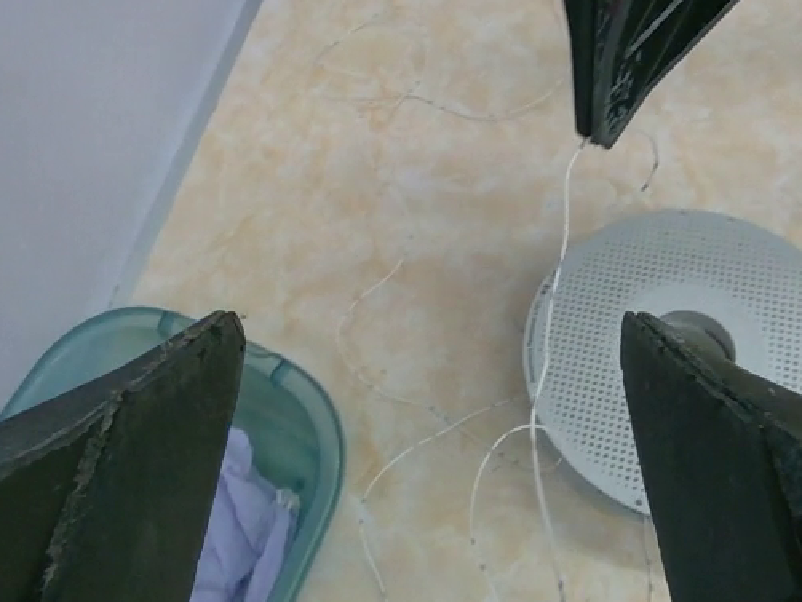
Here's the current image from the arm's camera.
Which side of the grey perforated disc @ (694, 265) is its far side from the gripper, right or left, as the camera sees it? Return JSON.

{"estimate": "right"}

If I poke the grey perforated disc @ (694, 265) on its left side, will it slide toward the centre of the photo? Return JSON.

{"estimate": "no"}

